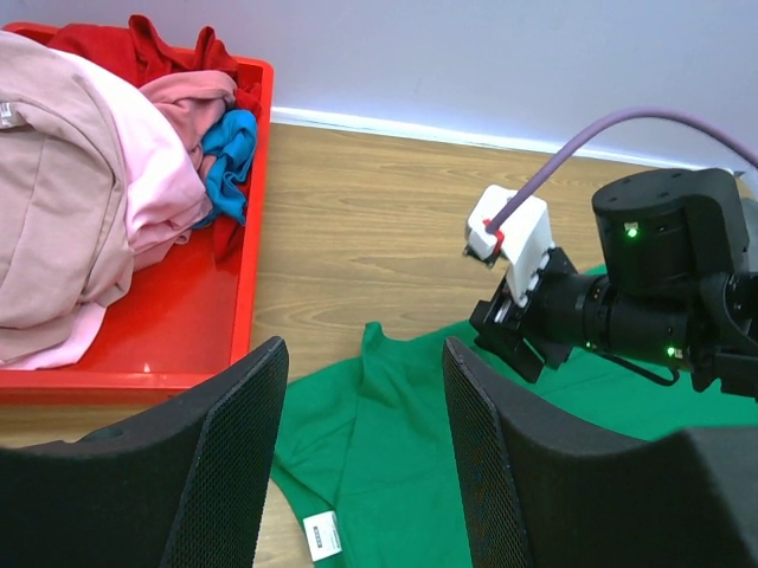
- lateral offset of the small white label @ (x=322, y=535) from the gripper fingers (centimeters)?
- Roughly 4.0 centimeters left.
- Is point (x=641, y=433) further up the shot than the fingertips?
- No.
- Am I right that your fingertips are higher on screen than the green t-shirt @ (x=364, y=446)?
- Yes.
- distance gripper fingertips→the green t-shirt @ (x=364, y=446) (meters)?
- Roughly 0.285 meters.
